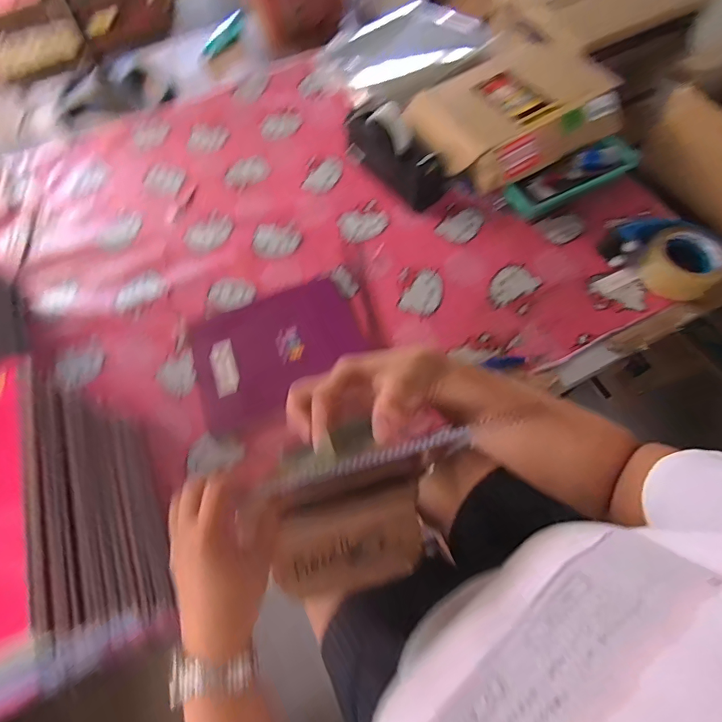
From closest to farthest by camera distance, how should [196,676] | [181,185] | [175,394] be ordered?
[196,676]
[175,394]
[181,185]

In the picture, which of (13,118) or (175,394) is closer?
(175,394)

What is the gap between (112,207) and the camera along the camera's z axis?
78.6 centimetres

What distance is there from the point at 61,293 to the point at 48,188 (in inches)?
10.20

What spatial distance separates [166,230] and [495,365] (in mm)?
608

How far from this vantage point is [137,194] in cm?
79.7

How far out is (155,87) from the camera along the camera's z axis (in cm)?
147.4

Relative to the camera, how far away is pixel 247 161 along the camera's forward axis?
32.53 inches

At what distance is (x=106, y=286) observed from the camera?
72.3 cm

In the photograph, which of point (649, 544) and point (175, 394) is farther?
point (175, 394)

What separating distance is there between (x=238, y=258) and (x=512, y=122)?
52.6 centimetres

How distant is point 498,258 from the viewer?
71.2cm

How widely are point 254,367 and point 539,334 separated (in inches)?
16.63

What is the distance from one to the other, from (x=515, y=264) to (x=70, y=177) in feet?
2.78

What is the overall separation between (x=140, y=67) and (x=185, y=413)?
142.9 centimetres

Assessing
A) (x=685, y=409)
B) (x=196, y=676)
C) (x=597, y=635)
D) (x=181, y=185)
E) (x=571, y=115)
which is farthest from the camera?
(x=685, y=409)

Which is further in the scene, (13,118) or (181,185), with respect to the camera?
(13,118)

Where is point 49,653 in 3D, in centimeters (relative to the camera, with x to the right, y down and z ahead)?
(-24.3, 22.6, 34.8)

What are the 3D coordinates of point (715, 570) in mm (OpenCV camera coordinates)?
(185, 109, 239)

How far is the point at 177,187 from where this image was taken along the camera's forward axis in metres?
0.81

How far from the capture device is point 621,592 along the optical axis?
0.865 ft

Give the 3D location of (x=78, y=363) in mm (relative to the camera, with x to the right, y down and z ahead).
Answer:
(-432, 2, 658)

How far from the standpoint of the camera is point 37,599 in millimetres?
348
